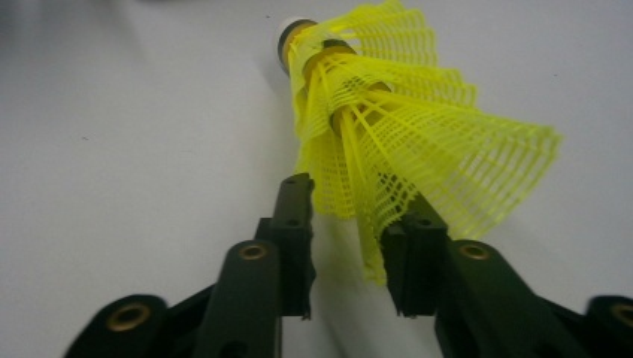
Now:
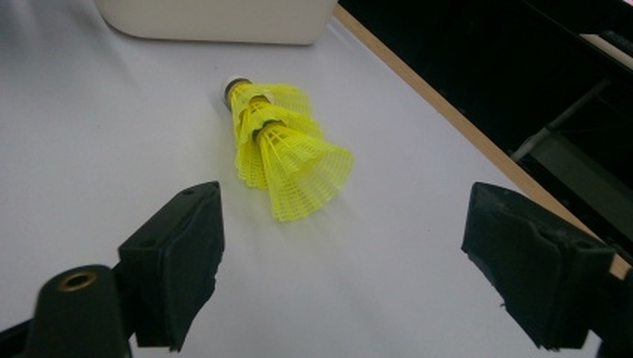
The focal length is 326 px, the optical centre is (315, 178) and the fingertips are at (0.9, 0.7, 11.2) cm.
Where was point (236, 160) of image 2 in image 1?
[301, 163]
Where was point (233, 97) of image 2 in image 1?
[291, 53]
